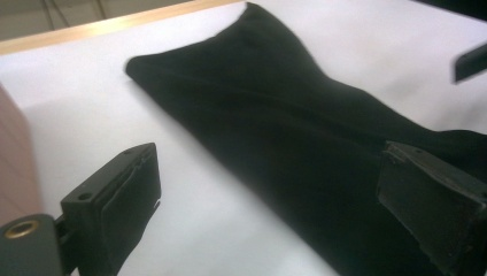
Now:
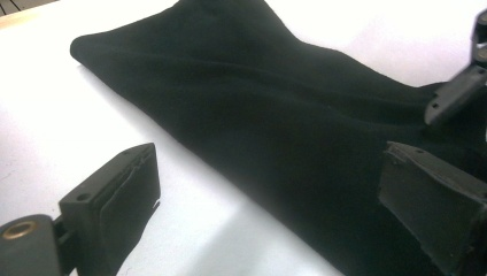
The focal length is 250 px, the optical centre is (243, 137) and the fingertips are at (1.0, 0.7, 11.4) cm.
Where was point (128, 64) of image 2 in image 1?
[173, 85]
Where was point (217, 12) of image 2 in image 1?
[257, 45]
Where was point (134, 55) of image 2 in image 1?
[179, 78]
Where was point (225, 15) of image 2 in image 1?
[263, 49]
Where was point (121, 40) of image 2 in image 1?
[169, 63]
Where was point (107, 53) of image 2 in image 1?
[156, 73]
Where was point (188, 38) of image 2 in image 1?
[229, 66]
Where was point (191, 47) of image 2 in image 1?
[230, 74]
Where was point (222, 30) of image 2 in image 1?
[259, 61]
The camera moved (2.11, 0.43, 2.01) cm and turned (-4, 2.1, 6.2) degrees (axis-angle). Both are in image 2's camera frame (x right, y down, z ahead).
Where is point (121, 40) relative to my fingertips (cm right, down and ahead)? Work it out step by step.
Same point in image 1: (169, 63)
Lens distortion: small
Corrected for the turn = (169, 63) rotated by (4, -2.1, -6.2) degrees = (148, 52)
Parallax in x = 148 - 121 = 27 px
Pixels from centre = 148 - 243 = -95 px
Depth = (focal length × move right - pixels from centre × move ahead) / parallax = (250 × 2.11 - (-95) × 2.01) / 27 = (527.5 - (-190.95)) / 27 = 718.45 / 27 = 26.6 cm
Right of the camera ≈ -13.2 cm
Down from the camera ≈ -10.4 cm
From the fingertips = (right, down, depth) - fingertips = (-13.2, -10.4, 26.6) - (1.0, 0.7, 11.4) = (-14.2, -11.1, 15.2) cm
Would the fingertips close on that exact spot? no
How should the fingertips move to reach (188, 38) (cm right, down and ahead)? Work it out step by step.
Same point in image 1: (229, 66)
Lens distortion: small
Corrected for the turn = (229, 66) rotated by (4, -2.1, -6.2) degrees = (211, 49)
Parallax in x = 211 - 188 = 23 px
Pixels from centre = 211 - 243 = -32 px
Depth = (focal length × move right - pixels from centre × move ahead) / parallax = (250 × 2.11 - (-32) × 2.01) / 23 = (527.5 - (-64.32)) / 23 = 591.82 / 23 = 25.7 cm
Right of the camera = (x - centre x) × depth / focal length = (188 - 243) × 25.7 / 250 = -5.7 cm
Down from the camera = (y - centre y) × depth / focal length = (38 - 137) × 25.7 / 250 = -10.2 cm
From the fingertips = (right, down, depth) - fingertips = (-5.7, -10.2, 25.7) - (1.0, 0.7, 11.4) = (-6.7, -10.9, 14.3) cm
Would the fingertips close on that exact spot? no
